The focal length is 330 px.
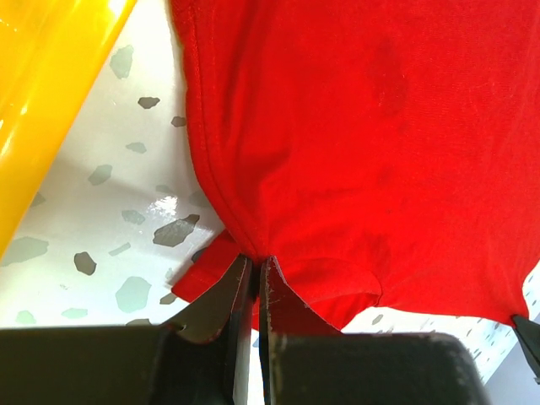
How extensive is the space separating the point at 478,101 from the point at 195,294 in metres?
0.261

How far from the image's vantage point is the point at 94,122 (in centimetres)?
13.6

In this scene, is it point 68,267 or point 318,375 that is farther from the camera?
point 68,267

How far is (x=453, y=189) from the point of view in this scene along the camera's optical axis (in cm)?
30.0

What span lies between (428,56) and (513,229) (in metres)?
0.310

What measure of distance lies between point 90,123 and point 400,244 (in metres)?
0.252

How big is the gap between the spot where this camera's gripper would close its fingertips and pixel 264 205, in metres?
0.051

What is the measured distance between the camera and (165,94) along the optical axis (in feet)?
0.478

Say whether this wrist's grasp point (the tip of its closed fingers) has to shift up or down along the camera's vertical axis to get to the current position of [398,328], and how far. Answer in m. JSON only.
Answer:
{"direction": "down", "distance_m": 0.114}

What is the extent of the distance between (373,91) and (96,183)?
16.5 centimetres

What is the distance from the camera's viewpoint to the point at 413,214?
0.929ft

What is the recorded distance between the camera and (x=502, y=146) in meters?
0.312

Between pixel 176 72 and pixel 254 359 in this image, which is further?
pixel 176 72

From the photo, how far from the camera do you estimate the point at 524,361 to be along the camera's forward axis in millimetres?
705

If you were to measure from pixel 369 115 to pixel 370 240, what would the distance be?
10.3 centimetres

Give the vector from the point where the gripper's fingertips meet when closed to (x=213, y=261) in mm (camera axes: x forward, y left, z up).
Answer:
(44, 28, -9)

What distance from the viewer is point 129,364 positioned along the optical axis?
3.1 centimetres

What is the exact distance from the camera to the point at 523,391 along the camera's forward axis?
2.275ft

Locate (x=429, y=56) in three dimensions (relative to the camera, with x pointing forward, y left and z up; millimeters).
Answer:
(216, -102, 99)

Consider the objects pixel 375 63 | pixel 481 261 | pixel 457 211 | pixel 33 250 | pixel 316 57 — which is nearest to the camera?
pixel 33 250

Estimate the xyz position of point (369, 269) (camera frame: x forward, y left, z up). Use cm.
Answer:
(28.0, -8.0, -5.5)

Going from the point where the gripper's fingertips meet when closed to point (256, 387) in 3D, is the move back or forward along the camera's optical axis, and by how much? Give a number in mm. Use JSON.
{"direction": "back", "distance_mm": 92}

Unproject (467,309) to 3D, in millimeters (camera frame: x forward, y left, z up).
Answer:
(431, -254, -138)

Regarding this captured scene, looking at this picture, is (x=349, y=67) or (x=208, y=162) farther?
(x=349, y=67)

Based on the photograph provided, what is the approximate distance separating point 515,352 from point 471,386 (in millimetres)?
910

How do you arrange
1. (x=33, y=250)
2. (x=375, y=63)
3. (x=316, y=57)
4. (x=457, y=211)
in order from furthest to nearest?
(x=457, y=211)
(x=375, y=63)
(x=316, y=57)
(x=33, y=250)

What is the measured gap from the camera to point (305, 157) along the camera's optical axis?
0.654 feet
